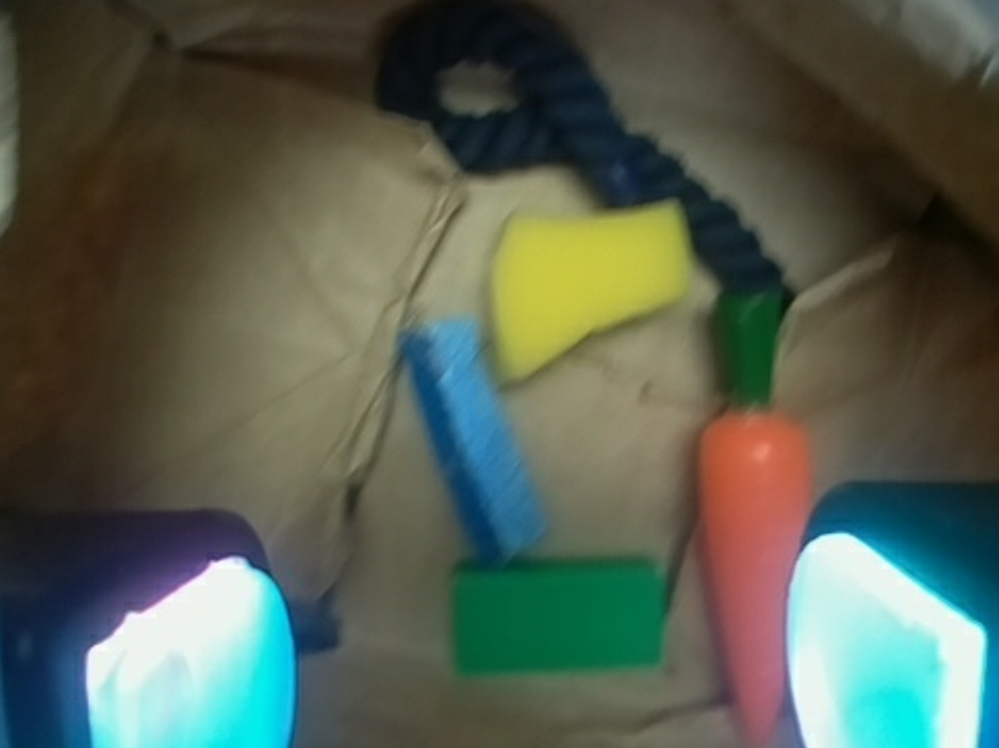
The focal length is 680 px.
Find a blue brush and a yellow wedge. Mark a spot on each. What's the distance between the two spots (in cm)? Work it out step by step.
Blue brush: at (476, 439), depth ≈ 17.9 cm
Yellow wedge: at (588, 281), depth ≈ 17.8 cm
Offset across the image ≈ 5.1 cm
Depth offset = 17.9 - 17.8 = 0.1 cm
Distance = √(offset across the image² + depth offset²) = √(5.1² + 0.1²) = 5.1 cm
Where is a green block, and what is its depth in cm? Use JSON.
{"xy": [557, 617], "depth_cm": 19.2}
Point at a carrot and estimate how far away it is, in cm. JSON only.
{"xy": [752, 555], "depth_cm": 17.8}
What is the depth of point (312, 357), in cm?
20.1
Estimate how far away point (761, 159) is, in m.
0.202
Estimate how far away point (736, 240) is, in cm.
19.3
